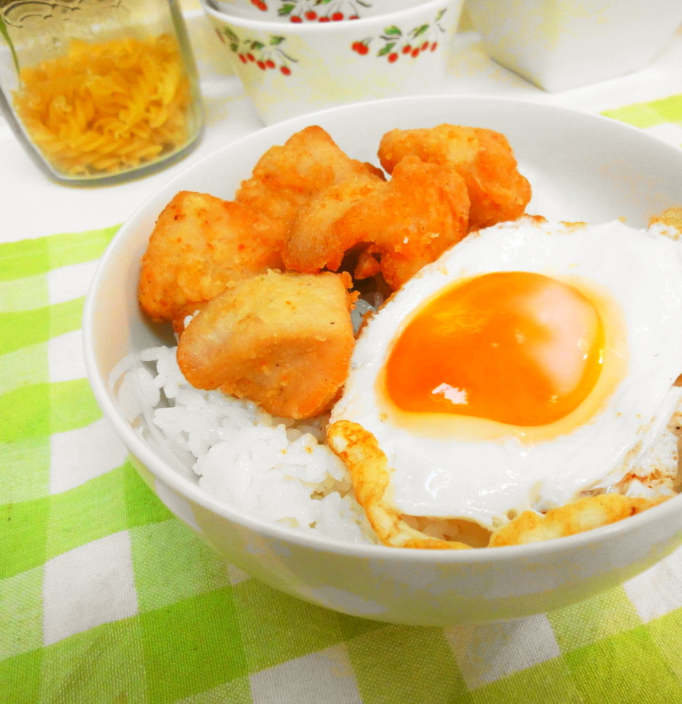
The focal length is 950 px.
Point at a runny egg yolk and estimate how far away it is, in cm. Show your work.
Pixel: (500, 351)
Edges: (385, 368), (603, 335)
Size in the image = sqrt((603 - 385)^2 + (368 - 335)^2) = 220 px
Real size ≈ 5.3 cm
Distance from the camera = focal length * real size / size in the image = 950 * 5.3 / 220 = 22.9 cm
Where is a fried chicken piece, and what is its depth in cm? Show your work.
Pixel: (381, 222)
Edges: (282, 252), (468, 199)
Size in the image = sqrt((468 - 282)^2 + (252 - 199)^2) = 193 px
Real size ≈ 5.0 cm
Distance from the camera = focal length * real size / size in the image = 950 * 5.0 / 193 = 24.6 cm
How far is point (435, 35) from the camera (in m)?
0.345
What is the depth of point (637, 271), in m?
0.242
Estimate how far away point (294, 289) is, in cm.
23.3
